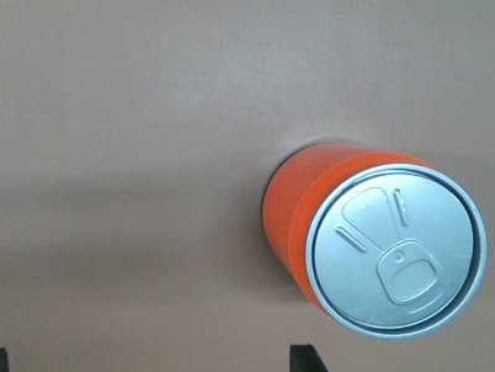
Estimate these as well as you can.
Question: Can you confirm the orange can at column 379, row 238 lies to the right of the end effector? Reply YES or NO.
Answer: YES

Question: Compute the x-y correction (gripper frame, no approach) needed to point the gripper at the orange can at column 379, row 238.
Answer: 19.5 cm to the right; 2.6 cm down

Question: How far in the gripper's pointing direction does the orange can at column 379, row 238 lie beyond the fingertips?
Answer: 26.8 cm

